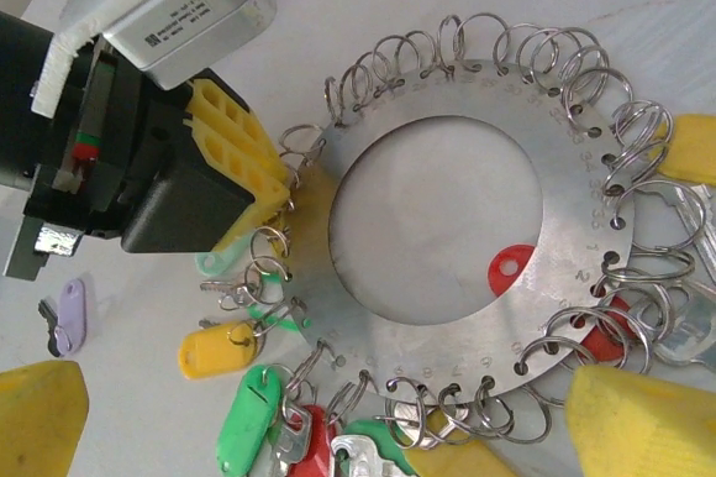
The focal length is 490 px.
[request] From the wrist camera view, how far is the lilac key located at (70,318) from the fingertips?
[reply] About 25.6 cm
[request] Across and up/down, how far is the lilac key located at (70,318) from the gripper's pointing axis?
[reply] 15.5 cm to the left and 11.9 cm down
